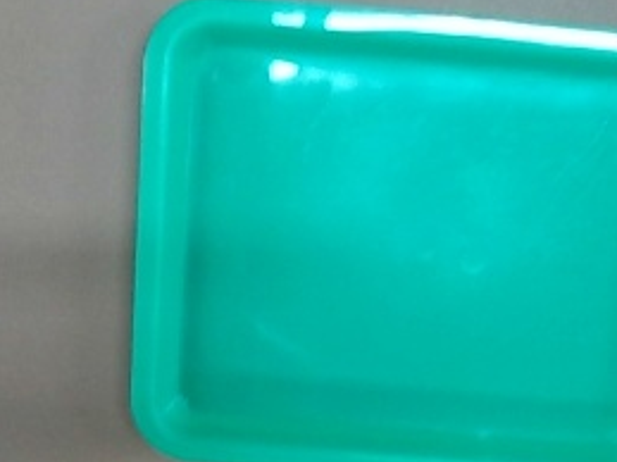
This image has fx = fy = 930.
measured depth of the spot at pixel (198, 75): 534 mm.
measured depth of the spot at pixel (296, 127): 540 mm.
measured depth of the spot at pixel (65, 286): 552 mm.
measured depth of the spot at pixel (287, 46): 531 mm.
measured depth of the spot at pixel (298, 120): 539 mm.
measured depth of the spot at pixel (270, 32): 522 mm.
